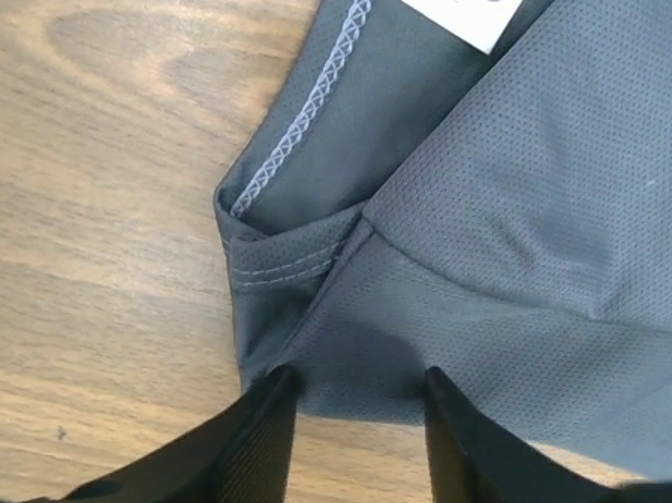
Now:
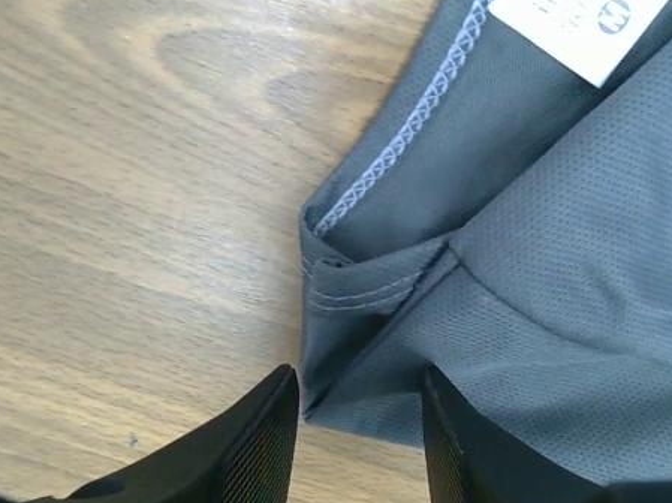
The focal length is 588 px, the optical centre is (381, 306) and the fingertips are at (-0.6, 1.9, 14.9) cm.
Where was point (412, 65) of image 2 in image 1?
[308, 40]
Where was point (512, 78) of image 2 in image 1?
[406, 49]
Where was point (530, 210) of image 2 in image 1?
[435, 171]
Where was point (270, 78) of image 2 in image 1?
[167, 58]
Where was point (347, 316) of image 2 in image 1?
[267, 290]
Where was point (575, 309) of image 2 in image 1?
[488, 265]
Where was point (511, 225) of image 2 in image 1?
[418, 187]
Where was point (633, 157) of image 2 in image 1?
[527, 116]
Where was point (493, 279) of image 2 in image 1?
[405, 241]
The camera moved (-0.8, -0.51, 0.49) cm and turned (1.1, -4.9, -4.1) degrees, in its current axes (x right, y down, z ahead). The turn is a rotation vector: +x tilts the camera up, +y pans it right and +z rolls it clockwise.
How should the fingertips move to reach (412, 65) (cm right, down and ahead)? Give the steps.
In image 1: (308, 40)
Lens distortion: small
Without the rotation = (308, 40) rotated by (-1.1, 4.9, 4.1) degrees = (377, 52)
Shift in x = 377 − 412 = -35 px
Pixels from centre = 377 − 381 = -4 px
Depth = (focal length × move right − pixels from centre × move ahead) ÷ shift = (588 × (-0.8) − (-4) × 0.49) ÷ (-35) = (-470.4 − (-1.96)) ÷ (-35) = -468.44 ÷ (-35) = 13.4 cm
Right of the camera = (x − centre x) × depth ÷ focal length = (412 − 381) × 13.4 ÷ 588 = 0.7 cm
Down from the camera = (y − centre y) × depth ÷ focal length = (65 − 306) × 13.4 ÷ 588 = -5.5 cm
From the fingertips = (right, down, depth) − fingertips = (0.7, -5.5, 13.4) − (-0.6, 1.9, 14.9) = (1.3, -7.4, -1.5) cm
Would the fingertips close on that exact spot? no
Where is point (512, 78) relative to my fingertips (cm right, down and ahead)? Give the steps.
In image 1: (406, 49)
Lens distortion: small
Without the rotation = (406, 49) rotated by (-1.1, 4.9, 4.1) degrees = (474, 64)
Shift in x = 474 − 512 = -38 px
Pixels from centre = 474 − 381 = 93 px
Depth = (focal length × move right − pixels from centre × move ahead) ÷ shift = (588 × (-0.8) − 93 × 0.49) ÷ (-38) = (-470.4 − 45.57) ÷ (-38) = -515.97 ÷ (-38) = 13.6 cm
Right of the camera = (x − centre x) × depth ÷ focal length = (512 − 381) × 13.6 ÷ 588 = 3.0 cm
Down from the camera = (y − centre y) × depth ÷ focal length = (78 − 306) × 13.6 ÷ 588 = -5.3 cm
From the fingertips = (right, down, depth) − fingertips = (3.0, -5.3, 13.6) − (-0.6, 1.9, 14.9) = (3.6, -7.2, -1.3) cm
Would the fingertips close on that exact spot? no
